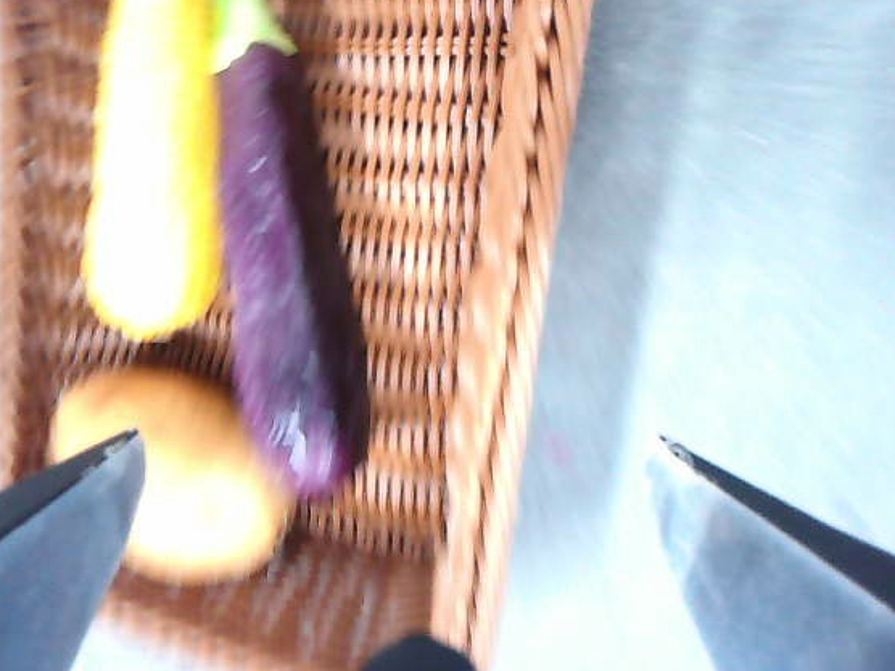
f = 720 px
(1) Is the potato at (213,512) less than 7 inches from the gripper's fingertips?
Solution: yes
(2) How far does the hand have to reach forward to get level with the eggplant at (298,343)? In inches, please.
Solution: 3.5 inches
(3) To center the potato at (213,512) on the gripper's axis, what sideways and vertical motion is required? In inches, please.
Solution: left: 2.6 inches; down: 3.0 inches
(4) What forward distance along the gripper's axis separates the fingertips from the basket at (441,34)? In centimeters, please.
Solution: 13.5 centimeters
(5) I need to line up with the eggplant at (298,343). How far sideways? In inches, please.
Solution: left: 1.3 inches
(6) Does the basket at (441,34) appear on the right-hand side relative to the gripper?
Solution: yes
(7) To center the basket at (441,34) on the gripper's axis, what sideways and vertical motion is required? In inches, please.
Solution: right: 0.4 inches; up: 2.8 inches
